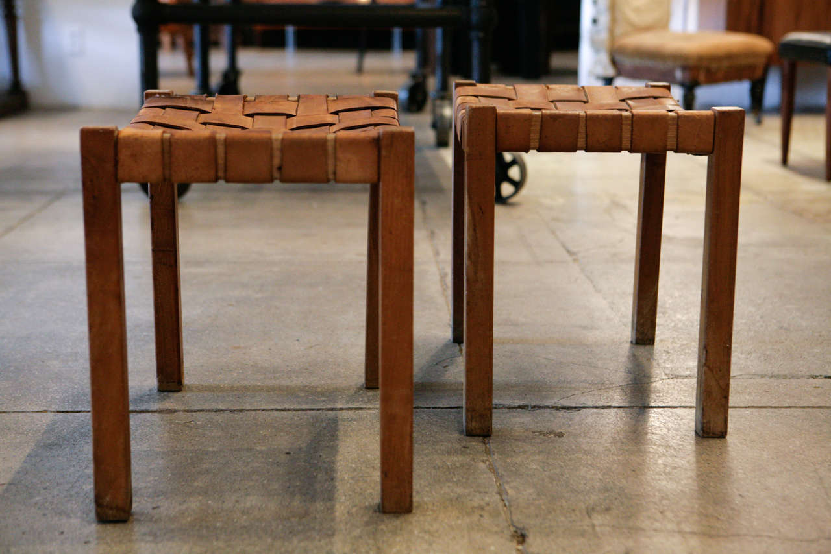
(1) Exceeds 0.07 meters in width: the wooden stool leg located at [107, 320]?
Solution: no
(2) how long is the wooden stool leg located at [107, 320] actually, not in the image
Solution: Taking its longest dimension, the wooden stool leg located at [107, 320] measures about 0.45 meters.
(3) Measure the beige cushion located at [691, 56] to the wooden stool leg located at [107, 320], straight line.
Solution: distance from the beige cushion located at [691, 56] to the wooden stool leg located at [107, 320] is roughly 3.10 meters
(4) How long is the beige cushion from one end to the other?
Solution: At full length, the beige cushion measures close to 0.50 meters.
